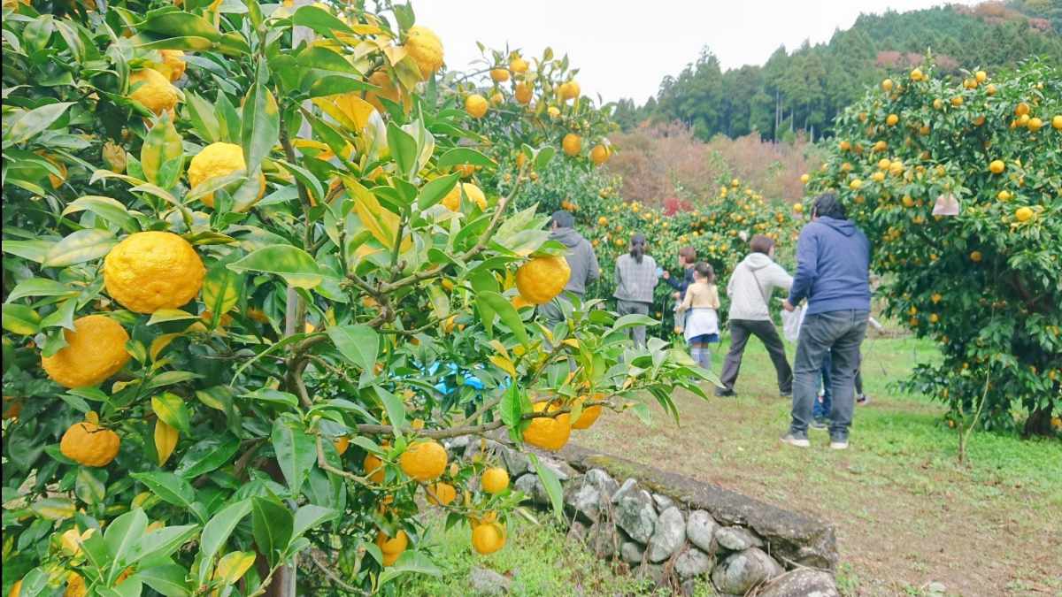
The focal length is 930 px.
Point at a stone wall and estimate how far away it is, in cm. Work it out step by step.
Position in the image: (676, 524)
Edge pixels: (447, 447), (833, 577)
Apparent span = √((833 - 447)² + (577 - 447)²) = 407 px
Actual span ≈ 195.7 cm
Depth = focal length × actual span / apparent span = 930 × 195.7 / 407 = 447.2 cm
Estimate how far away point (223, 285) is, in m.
2.315
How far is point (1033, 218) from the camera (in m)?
5.978
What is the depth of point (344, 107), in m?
2.509
